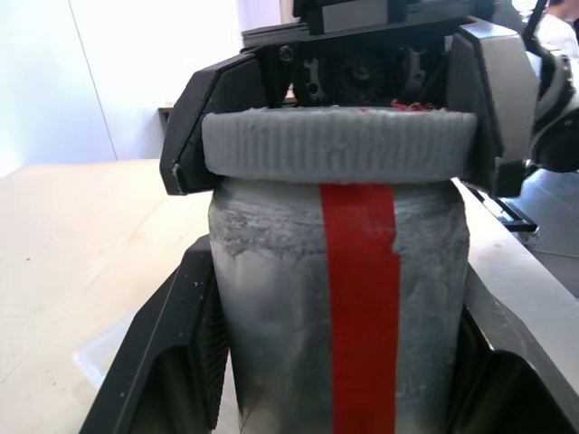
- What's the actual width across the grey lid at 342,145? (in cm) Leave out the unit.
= 1.1
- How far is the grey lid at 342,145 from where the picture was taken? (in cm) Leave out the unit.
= 5.5
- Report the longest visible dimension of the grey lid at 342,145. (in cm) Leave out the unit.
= 4.5
